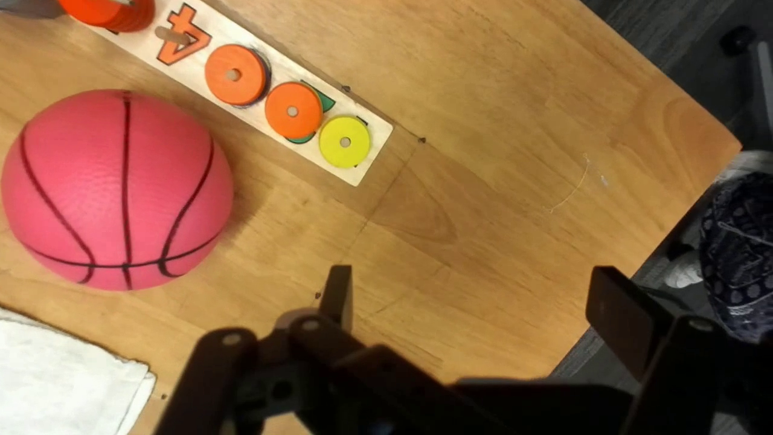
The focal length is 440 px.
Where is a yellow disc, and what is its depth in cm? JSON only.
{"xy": [345, 153], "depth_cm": 31.4}
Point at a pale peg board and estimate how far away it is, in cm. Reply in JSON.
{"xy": [377, 139], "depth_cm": 32.3}
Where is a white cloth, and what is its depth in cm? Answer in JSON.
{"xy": [54, 368], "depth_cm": 36.2}
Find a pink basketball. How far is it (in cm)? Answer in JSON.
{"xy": [121, 191], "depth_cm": 22.3}
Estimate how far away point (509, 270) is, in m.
0.380
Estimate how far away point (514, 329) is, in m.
0.400
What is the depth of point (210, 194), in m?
0.257
